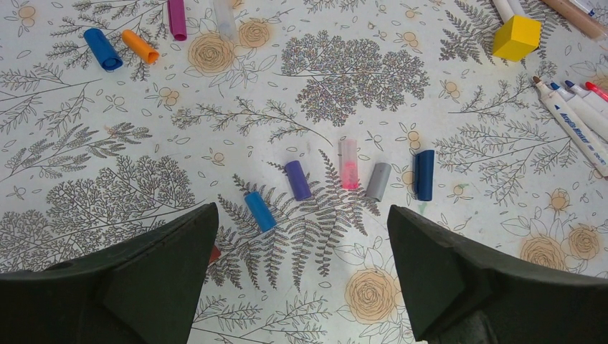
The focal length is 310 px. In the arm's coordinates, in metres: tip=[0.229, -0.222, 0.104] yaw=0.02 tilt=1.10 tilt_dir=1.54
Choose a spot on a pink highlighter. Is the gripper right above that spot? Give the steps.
Pink highlighter: at (349, 172)
Where the gripper would land: (290, 225)
Gap right in the picture ≈ 0.045 m
Gap up in the picture ≈ 0.042 m
Picture right, in the arm's axes = (cos(yaw), sin(yaw)) = (cos(0.02), sin(0.02)) = (1.000, 0.020)
Picture up, in the arm's axes = (-sin(yaw), cos(yaw)) = (-0.020, 1.000)
Move = gap right · picture right + gap up · picture up = 0.045 · (1.000, 0.020) + 0.042 · (-0.020, 1.000) = (0.044, 0.043) m
New position = tip + move = (0.229, -0.222) + (0.044, 0.043) = (0.273, -0.179) m
Distance to move = √(0.044² + 0.043²) = 0.062 m
Lined up (within 0.02 m)? 0.062 ≥ 0.02, so no
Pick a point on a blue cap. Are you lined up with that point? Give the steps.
Blue cap: at (108, 59)
Where the gripper would land: (290, 225)
Gap right in the picture ≈ -0.148 m
Gap up in the picture ≈ 0.130 m
Picture right, in the arm's axes = (cos(yaw), sin(yaw)) = (cos(0.02), sin(0.02)) = (1.000, 0.020)
Picture up, in the arm's axes = (-sin(yaw), cos(yaw)) = (-0.020, 1.000)
Move = gap right · picture right + gap up · picture up = -0.148 · (1.000, 0.020) + 0.130 · (-0.020, 1.000) = (-0.151, 0.127) m
New position = tip + move = (0.229, -0.222) + (-0.151, 0.127) = (0.078, -0.095) m
Distance to move = √((-0.151)² + 0.127²) = 0.197 m
Lined up (within 0.02 m)? 0.197 ≥ 0.02, so no
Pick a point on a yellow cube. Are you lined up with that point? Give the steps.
Yellow cube: at (518, 35)
Where the gripper would land: (290, 225)
Gap right in the picture ≈ 0.191 m
Gap up in the picture ≈ 0.162 m
Picture right, in the arm's axes = (cos(yaw), sin(yaw)) = (cos(0.02), sin(0.02)) = (1.000, 0.020)
Picture up, in the arm's axes = (-sin(yaw), cos(yaw)) = (-0.020, 1.000)
Move = gap right · picture right + gap up · picture up = 0.191 · (1.000, 0.020) + 0.162 · (-0.020, 1.000) = (0.188, 0.166) m
New position = tip + move = (0.229, -0.222) + (0.188, 0.166) = (0.417, -0.056) m
Distance to move = √(0.188² + 0.166²) = 0.251 m
Lined up (within 0.02 m)? 0.251 ≥ 0.02, so no
